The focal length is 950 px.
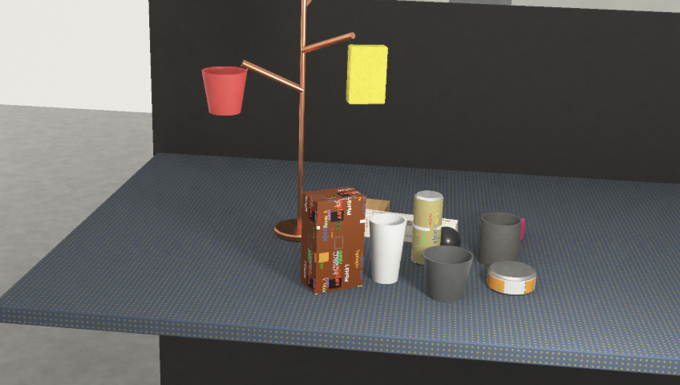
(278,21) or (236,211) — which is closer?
(236,211)

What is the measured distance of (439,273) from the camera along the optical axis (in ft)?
5.237

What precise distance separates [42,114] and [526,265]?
5.292m

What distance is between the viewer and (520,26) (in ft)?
7.380

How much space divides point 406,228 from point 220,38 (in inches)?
30.41

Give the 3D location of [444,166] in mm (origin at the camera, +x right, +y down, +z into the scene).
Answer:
(262, -65, 2374)

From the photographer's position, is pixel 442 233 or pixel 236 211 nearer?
pixel 442 233

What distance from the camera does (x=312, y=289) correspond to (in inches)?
64.63

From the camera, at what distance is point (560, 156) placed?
233.4cm

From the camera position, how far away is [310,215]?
1612mm

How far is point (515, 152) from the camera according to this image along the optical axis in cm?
234.4

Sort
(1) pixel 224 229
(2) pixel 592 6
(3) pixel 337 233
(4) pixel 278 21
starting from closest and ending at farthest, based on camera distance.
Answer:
(3) pixel 337 233, (1) pixel 224 229, (4) pixel 278 21, (2) pixel 592 6

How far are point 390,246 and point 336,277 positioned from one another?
110mm

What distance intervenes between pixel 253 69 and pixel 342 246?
1.301 ft

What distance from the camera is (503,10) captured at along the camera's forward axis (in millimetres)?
2242

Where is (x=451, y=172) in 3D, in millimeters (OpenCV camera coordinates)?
(278, -49, 2354)

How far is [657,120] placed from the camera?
2.282 metres
